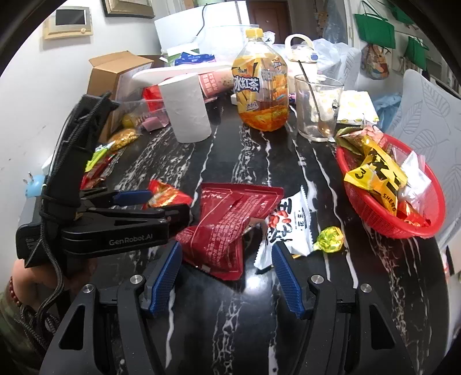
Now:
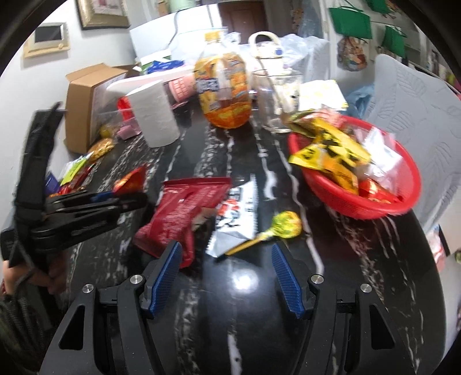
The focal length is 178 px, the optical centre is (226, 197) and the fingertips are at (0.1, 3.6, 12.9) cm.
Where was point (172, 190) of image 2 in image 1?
[214, 194]
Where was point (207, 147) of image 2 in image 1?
[243, 149]
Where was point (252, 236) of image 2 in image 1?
[307, 252]
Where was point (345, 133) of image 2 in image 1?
[388, 154]
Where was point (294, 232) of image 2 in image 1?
[338, 248]
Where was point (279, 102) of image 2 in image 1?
[316, 109]
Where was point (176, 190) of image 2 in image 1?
[219, 195]
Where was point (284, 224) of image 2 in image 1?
[330, 240]
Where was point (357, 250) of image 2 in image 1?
[386, 267]
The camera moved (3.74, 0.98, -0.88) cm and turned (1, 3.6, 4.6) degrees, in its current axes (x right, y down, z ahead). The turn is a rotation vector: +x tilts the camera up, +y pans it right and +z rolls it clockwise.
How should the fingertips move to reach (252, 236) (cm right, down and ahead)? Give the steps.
In image 1: (307, 252)
Lens distortion: too large to triangulate
Depth ≈ 13.6 cm
Right of the camera = (x - centre x) × depth / focal length = (252 - 226) × 13.6 / 178 = 2.0 cm
Down from the camera = (y - centre y) × depth / focal length = (236 - 197) × 13.6 / 178 = 3.0 cm
From the fingertips = (right, down, depth) - fingertips = (2.0, 3.0, 13.6) - (0.1, 3.6, 12.9) = (1.9, -0.6, 0.7) cm
Between the fingers? maybe
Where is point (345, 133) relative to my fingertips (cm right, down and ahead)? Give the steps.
In image 1: (388, 154)
Lens distortion: too large to triangulate
Depth ≈ 15.5 cm
Right of the camera ≈ 13.1 cm
Down from the camera ≈ -7.0 cm
From the fingertips = (right, down, depth) - fingertips = (13.1, -7.0, 15.5) - (0.1, 3.6, 12.9) = (13.0, -10.6, 2.6) cm
Between the fingers? no
